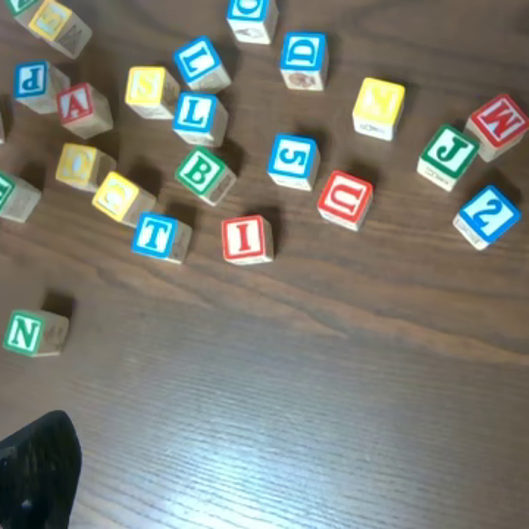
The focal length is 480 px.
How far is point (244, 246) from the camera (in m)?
0.336
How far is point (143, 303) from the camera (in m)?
0.376
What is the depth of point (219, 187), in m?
0.359
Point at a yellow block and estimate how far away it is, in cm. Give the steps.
Position in the image: (381, 100)
Opposite edges: (359, 96), (400, 106)
Span in the image = sqrt((400 - 359)^2 + (106 - 96)^2) = 42 px
Physical span ≈ 3.0 cm
Distance from the camera = focal length * physical span / span in the image = 480 * 3.0 / 42 = 34.3 cm
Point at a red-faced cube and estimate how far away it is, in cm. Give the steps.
Position in the image: (246, 237)
Opposite edges: (222, 243), (272, 238)
Span in the image = sqrt((272 - 222)^2 + (243 - 238)^2) = 50 px
Physical span ≈ 3.5 cm
Distance from the camera = focal length * physical span / span in the image = 480 * 3.5 / 50 = 33.6 cm
